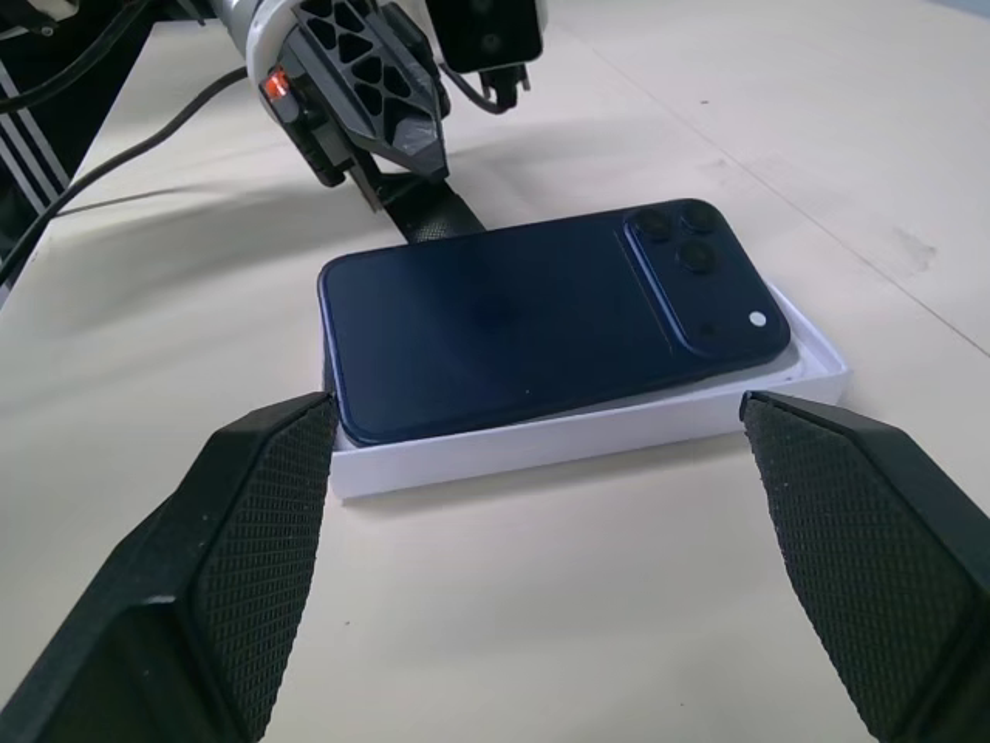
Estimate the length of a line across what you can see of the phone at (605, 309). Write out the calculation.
Physical size ≈ 15.8 cm
Opposite edges: (327, 356), (763, 283)
Apparent size = sqrt((763 - 327)^2 + (356 - 283)^2) = 442 px
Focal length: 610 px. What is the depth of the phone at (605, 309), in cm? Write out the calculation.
Distance from the camera = focal length * physical size / apparent size = 610 * 15.8 / 442 = 21.8 cm
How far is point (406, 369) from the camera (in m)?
0.195
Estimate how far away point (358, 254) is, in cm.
21.9
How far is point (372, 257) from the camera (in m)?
0.218
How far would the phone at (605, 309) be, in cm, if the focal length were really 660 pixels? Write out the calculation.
Distance from the camera = focal length * physical size / apparent size = 660 * 15.8 / 442 = 23.6 cm
